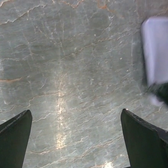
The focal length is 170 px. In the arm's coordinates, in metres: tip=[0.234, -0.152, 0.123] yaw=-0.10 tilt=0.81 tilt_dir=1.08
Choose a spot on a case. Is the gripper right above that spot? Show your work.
Case: pixel (161, 50)
Spot straight below the gripper: (48, 95)
Error right in the picture ≈ 0.221 m
Error up in the picture ≈ 0.074 m
Picture right, in the arm's axes = (cos(yaw), sin(yaw)) = (cos(-0.10), sin(-0.10)) = (0.995, -0.100)
Picture up, in the arm's axes = (-sin(yaw), cos(yaw)) = (0.100, 0.995)
Move = error right * picture right + error up * picture up = 0.221 * (0.995, -0.100) + 0.074 * (0.100, 0.995) = (0.227, 0.052) m
New position = tip + move = (0.234, -0.152) + (0.227, 0.052) = (0.461, -0.100) m
Distance to move = sqrt(0.227^2 + 0.052^2) = 0.233 m
Lined up (within 0.02 m)? 0.233 >= 0.02, so no
